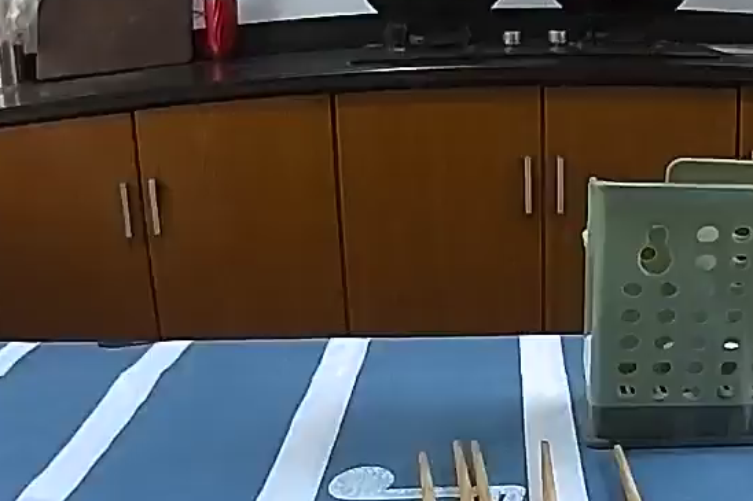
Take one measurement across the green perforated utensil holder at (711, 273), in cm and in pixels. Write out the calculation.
Real span ≈ 15.4 cm
Opposite edges: (718, 159), (718, 442)
Span in pixels = 442 − 159 = 283 px
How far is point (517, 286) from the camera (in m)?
1.607
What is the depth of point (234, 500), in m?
0.402
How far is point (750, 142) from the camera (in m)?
1.514
